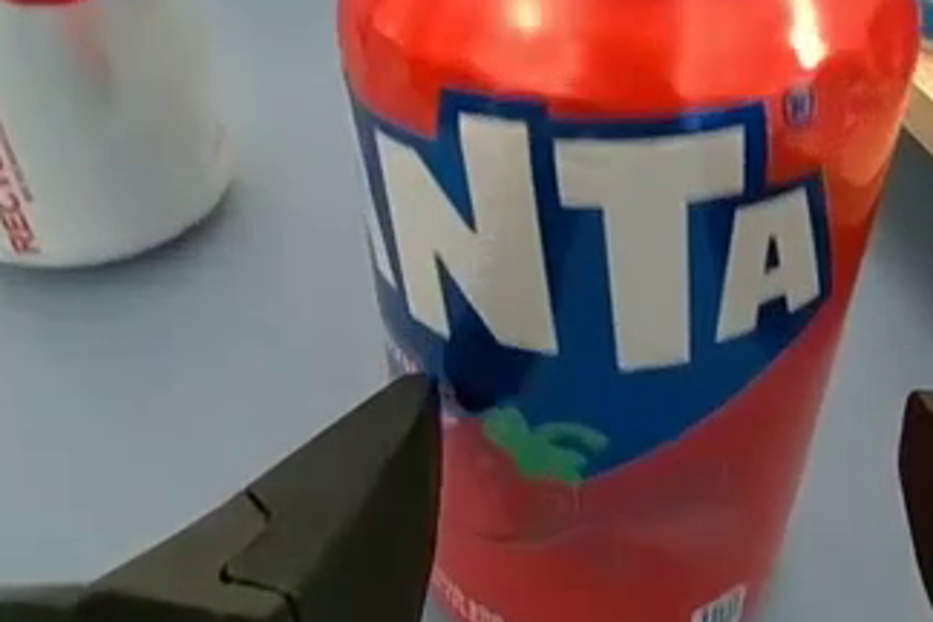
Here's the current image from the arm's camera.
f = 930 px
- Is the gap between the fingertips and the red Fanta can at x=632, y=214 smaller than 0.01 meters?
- No.
